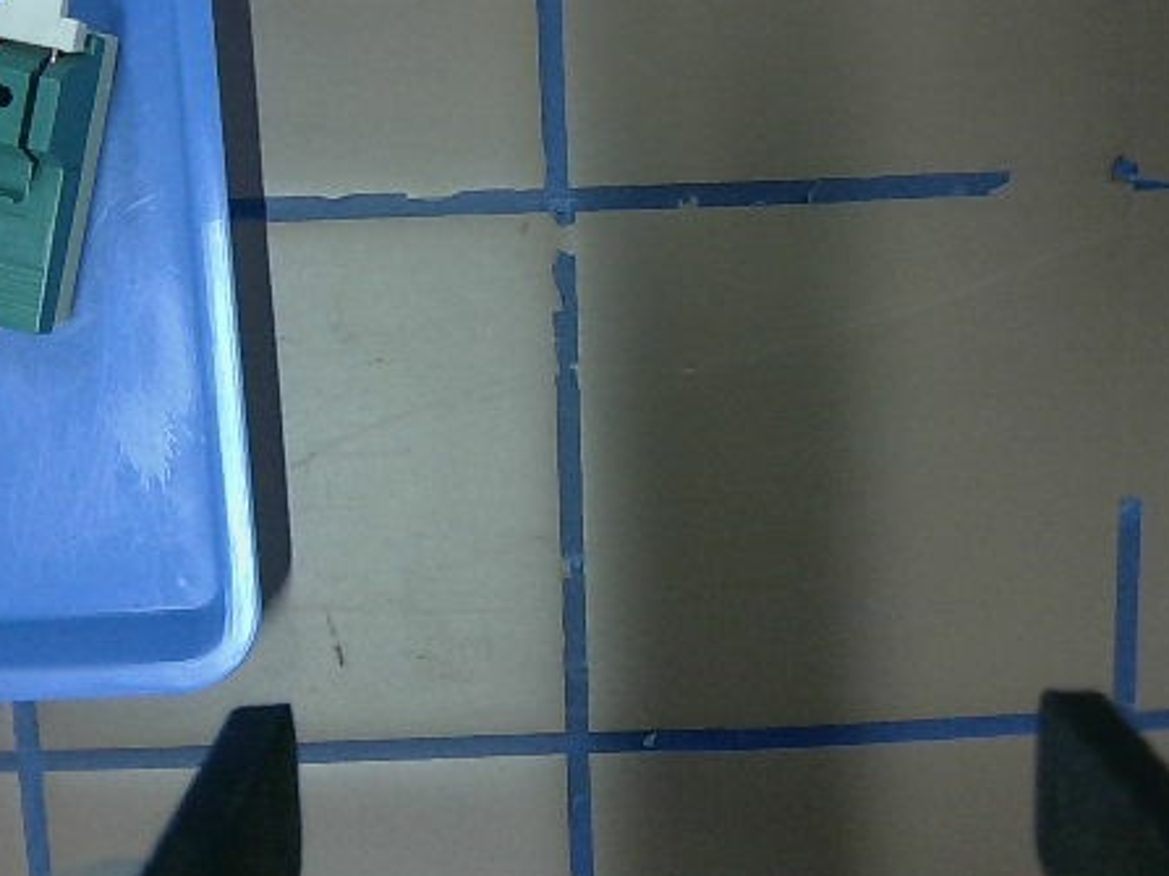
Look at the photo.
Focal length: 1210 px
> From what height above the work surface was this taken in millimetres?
It's 498 millimetres up.
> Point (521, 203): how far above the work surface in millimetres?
Its height is 0 millimetres.
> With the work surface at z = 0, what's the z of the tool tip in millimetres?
The tips are 348 millimetres up.
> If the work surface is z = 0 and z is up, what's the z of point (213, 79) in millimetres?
Its height is 27 millimetres.
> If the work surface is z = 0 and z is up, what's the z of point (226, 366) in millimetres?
Its height is 28 millimetres.
